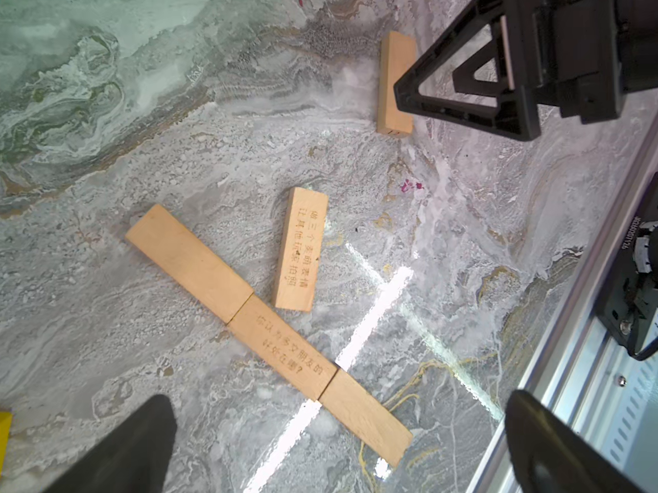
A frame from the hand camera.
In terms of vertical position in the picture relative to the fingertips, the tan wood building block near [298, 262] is further up.
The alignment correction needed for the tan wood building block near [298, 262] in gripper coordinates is 2.7cm left and 4.0cm down.
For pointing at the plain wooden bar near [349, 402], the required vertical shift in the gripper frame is down.
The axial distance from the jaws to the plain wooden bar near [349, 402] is 8.9cm.
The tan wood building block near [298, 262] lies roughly 13.4cm from the fingertips.
